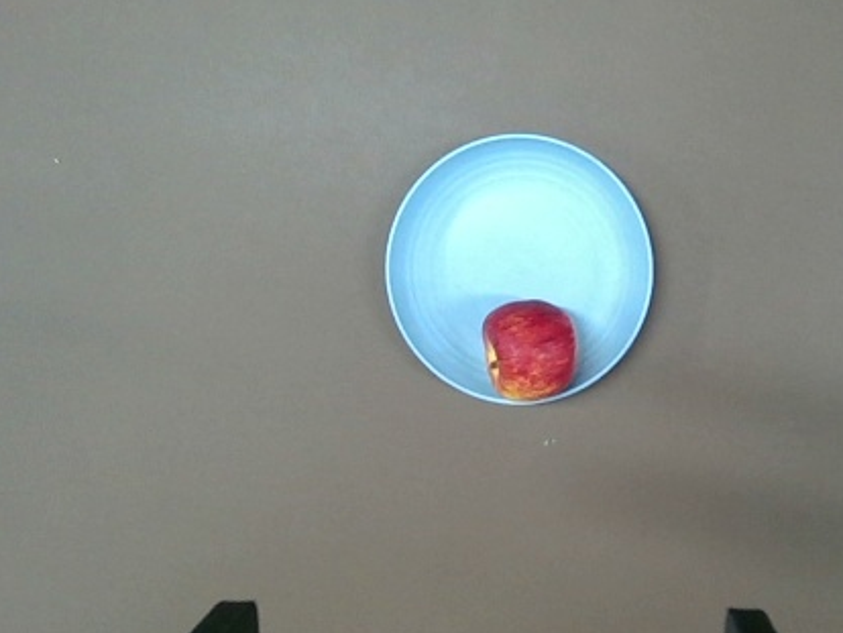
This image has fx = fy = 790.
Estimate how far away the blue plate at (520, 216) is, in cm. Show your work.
Real size ≈ 19.9 cm
Edge pixels: (387, 269), (652, 269)
Size in pixels = 652 − 387 = 265 px
Distance from the camera = focal length × real size ÷ size in pixels = 790 × 19.9 ÷ 265 = 59.3 cm
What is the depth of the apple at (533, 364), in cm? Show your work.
Real size ≈ 6.9 cm
Edge pixels: (524, 302), (538, 399)
Size in pixels = √((538 − 524)² + (399 − 302)²) = 98 px
Distance from the camera = focal length × real size ÷ size in pixels = 790 × 6.9 ÷ 98 = 55.6 cm
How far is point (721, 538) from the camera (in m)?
0.626
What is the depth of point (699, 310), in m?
0.603
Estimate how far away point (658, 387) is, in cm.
61.4
